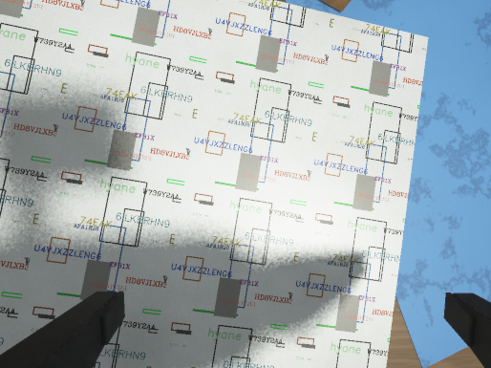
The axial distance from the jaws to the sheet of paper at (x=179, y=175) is 50 millimetres.
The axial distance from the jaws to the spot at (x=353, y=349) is 45 millimetres.
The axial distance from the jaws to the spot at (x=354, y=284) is 51 millimetres.
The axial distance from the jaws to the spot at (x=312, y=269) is 50 millimetres.
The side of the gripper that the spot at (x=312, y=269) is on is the right.
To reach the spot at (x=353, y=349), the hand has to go right.
